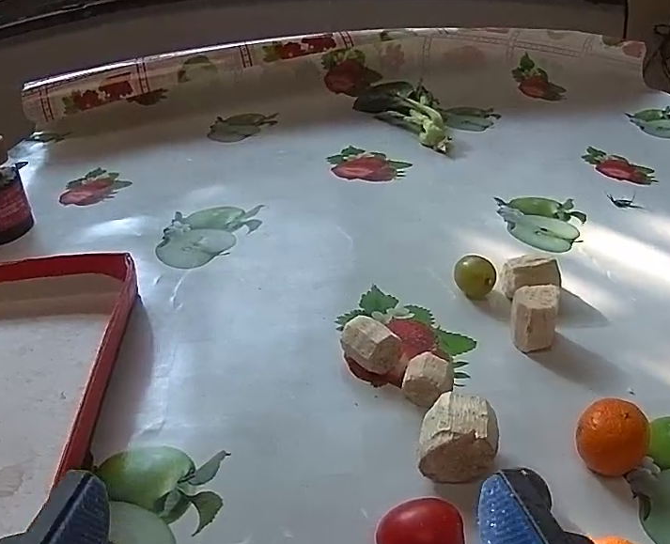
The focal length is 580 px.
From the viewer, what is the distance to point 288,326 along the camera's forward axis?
345 millimetres

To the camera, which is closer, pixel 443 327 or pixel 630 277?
pixel 443 327

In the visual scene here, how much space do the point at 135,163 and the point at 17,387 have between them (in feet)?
1.119

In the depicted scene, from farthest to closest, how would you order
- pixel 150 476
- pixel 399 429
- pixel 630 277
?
pixel 630 277, pixel 399 429, pixel 150 476

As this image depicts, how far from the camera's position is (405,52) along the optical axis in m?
0.734

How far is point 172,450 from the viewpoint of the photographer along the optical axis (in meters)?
0.265

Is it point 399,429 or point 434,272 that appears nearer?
point 399,429

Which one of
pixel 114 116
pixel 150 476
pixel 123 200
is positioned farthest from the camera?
pixel 114 116

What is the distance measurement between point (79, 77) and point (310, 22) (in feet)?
2.882

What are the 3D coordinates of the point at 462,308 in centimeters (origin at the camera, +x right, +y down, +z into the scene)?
(7.9, 2.2, 35.4)

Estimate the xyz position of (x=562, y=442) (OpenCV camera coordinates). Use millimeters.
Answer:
(113, 81, 261)

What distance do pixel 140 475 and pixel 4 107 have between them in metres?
1.546

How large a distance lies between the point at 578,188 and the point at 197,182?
1.165 feet

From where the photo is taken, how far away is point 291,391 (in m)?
0.298

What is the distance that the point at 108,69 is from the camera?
2.096 feet

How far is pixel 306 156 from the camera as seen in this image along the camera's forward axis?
572 mm

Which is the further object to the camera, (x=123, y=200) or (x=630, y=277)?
(x=123, y=200)

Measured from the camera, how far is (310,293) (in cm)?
37.2

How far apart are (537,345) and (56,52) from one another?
1.491m

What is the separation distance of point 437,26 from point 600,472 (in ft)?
4.500

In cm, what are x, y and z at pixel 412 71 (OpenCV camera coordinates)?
(10.6, -27.0, 74.5)

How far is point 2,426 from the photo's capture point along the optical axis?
0.272 metres

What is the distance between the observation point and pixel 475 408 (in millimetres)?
243
